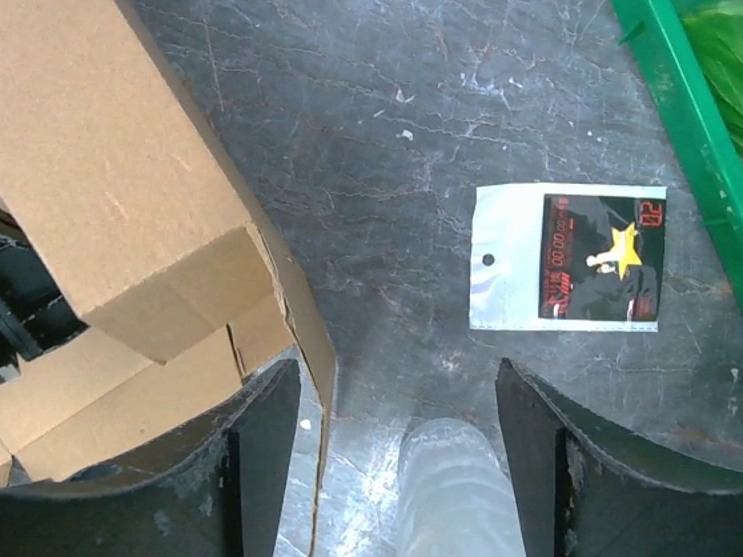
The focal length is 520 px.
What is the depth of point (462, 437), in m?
0.313
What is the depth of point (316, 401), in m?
0.351
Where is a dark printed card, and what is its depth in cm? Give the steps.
Location: (602, 243)
Edge pixels: (599, 322), (604, 198)
Apparent size = sqrt((604 - 599)^2 + (322 - 198)^2) = 124 px
Real size: about 8.0 cm
Depth = focal length * real size / apparent size = 520 * 8.0 / 124 = 33.5 cm
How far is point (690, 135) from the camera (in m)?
0.298
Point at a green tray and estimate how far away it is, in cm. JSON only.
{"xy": [647, 9], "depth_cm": 27.2}
